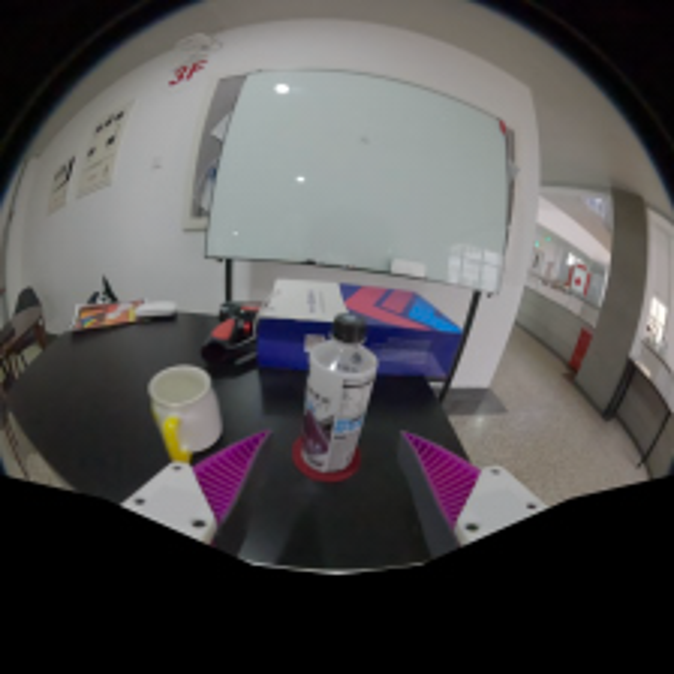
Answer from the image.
I need to know which is nearer the camera, the bottle at (341, 374) or the whiteboard at (341, 170).
bottle
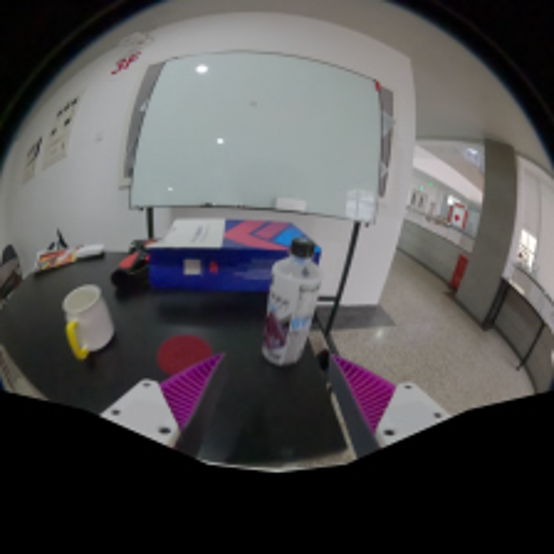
I need to know which is nearer the camera, the whiteboard at (251, 129) or the colourful box at (194, 255).
colourful box
